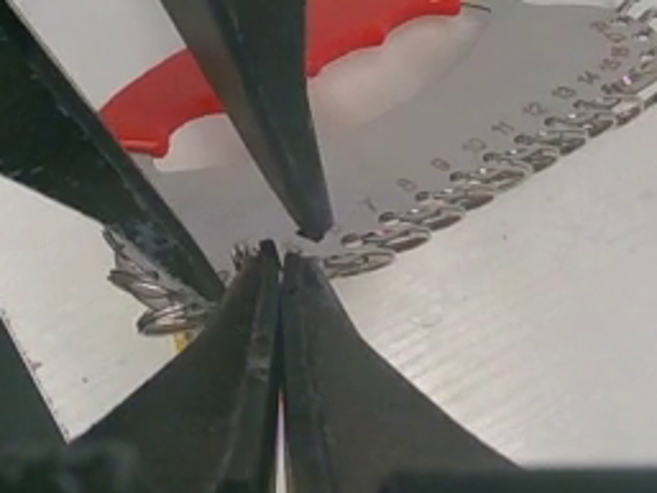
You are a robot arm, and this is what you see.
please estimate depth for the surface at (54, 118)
approx. 5.0 inches
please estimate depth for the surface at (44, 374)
approx. 10.7 inches
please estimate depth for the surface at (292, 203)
approx. 7.0 inches
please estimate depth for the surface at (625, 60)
approx. 10.0 inches
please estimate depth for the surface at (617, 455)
approx. 10.9 inches
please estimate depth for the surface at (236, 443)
approx. 3.2 inches
